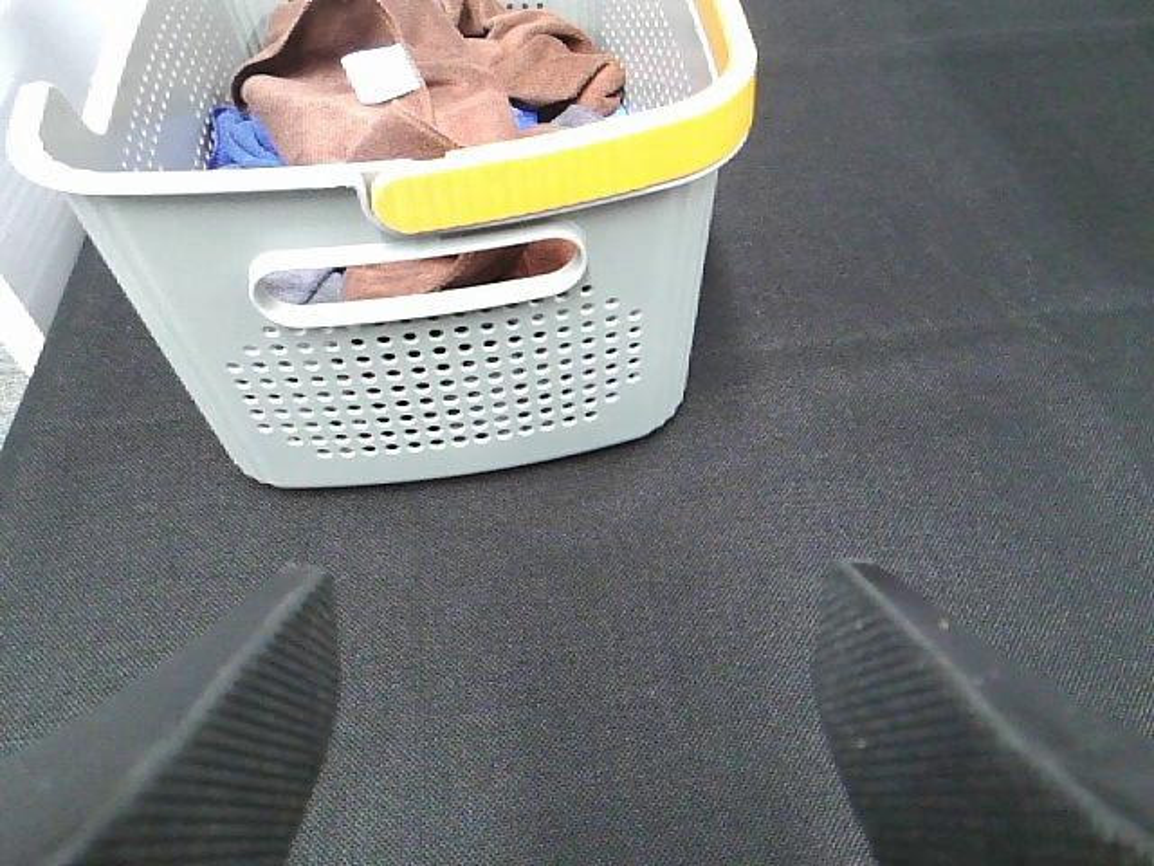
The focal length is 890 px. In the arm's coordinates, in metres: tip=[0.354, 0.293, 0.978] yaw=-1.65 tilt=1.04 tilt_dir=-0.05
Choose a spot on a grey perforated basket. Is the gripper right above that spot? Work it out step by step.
Grey perforated basket: pixel (467, 370)
Spot straight below the gripper: below the picture
Error right in the picture ~ -0.048 m
Error up in the picture ~ 0.187 m
Picture right, in the arm's axes = (cos(yaw), sin(yaw)) = (cos(-1.65), sin(-1.65)) = (-0.079, -0.997)
Picture up, in the arm's axes = (-sin(yaw), cos(yaw)) = (0.997, -0.079)
Move = error right * picture right + error up * picture up = -0.048 * (-0.079, -0.997) + 0.187 * (0.997, -0.079) = (0.190, 0.033) m
Target = tip + move = (0.354, 0.293) + (0.190, 0.033) = (0.544, 0.326) m
Distance to move = sqrt(0.190**2 + 0.033**2) = 0.193 m
Lined up (within 0.02 m)? 0.193 >= 0.02, so no
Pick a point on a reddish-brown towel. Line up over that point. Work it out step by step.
Reddish-brown towel: pixel (424, 82)
Spot straight below the gripper: below the picture
Error right in the picture ~ -0.088 m
Error up in the picture ~ 0.401 m
Picture right, in the arm's axes = (cos(yaw), sin(yaw)) = (cos(-1.65), sin(-1.65)) = (-0.079, -0.997)
Picture up, in the arm's axes = (-sin(yaw), cos(yaw)) = (0.997, -0.079)
Move = error right * picture right + error up * picture up = -0.088 * (-0.079, -0.997) + 0.401 * (0.997, -0.079) = (0.407, 0.056) m
Target = tip + move = (0.354, 0.293) + (0.407, 0.056) = (0.761, 0.349) m
Distance to move = sqrt(0.407**2 + 0.056**2) = 0.411 m
Lined up to begin with (within 0.02 m)? 0.411 >= 0.02, so no
